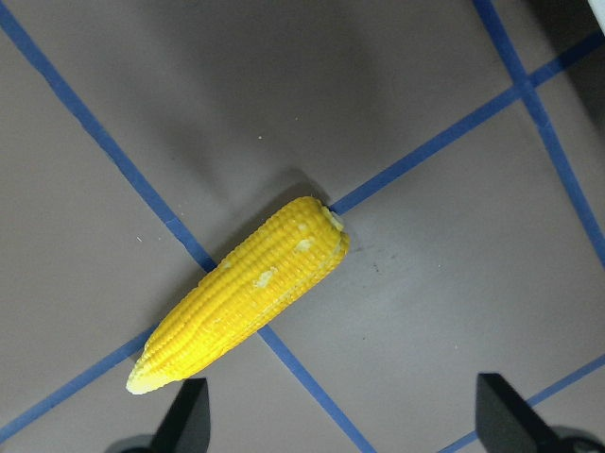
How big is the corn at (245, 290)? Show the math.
Actual size: about 18.0 cm
Edges: (130, 392), (333, 215)
Size in the image = sqrt((333 - 130)^2 + (392 - 215)^2) = 269 px
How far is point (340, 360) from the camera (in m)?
0.335
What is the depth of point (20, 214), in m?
0.282
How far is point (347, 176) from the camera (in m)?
0.291
